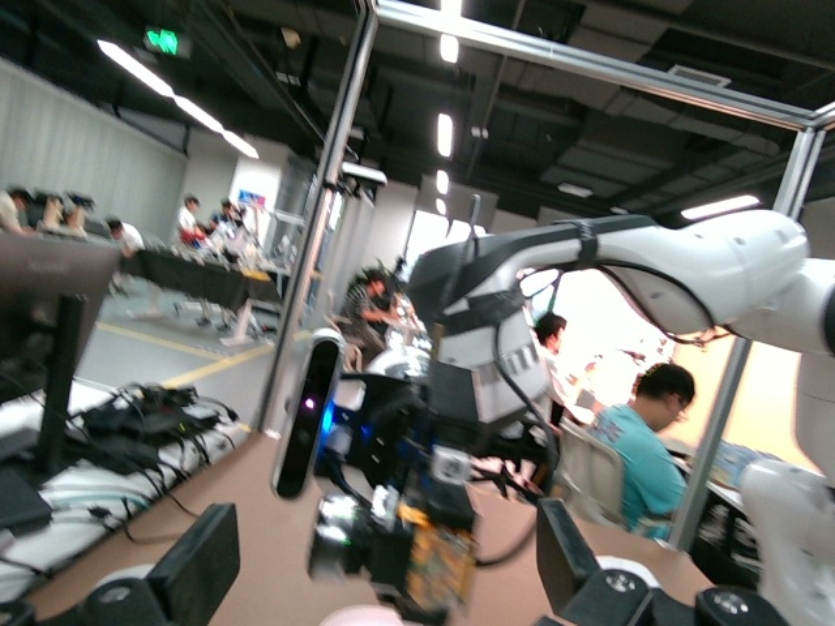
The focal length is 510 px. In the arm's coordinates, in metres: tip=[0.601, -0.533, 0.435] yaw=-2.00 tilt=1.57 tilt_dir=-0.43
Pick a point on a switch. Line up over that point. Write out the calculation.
Switch: at (436, 560)
Where the gripper would land: below the picture
Gap right in the picture ≈ 0.042 m
Gap up in the picture ≈ 0.130 m
Picture right, in the arm's axes = (cos(yaw), sin(yaw)) = (cos(-2.00), sin(-2.00)) = (-0.416, -0.909)
Picture up, in the arm's axes = (-sin(yaw), cos(yaw)) = (0.909, -0.416)
Move = gap right · picture right + gap up · picture up = 0.042 · (-0.416, -0.909) + 0.130 · (0.909, -0.416) = (0.101, -0.092) m
Target = tip + move = (0.601, -0.533) + (0.101, -0.092) = (0.702, -0.625) m
Distance to move = √(0.101² + (-0.092)²) = 0.137 m
Lined up before moving (within 0.02 m)? 0.137 ≥ 0.02, so no
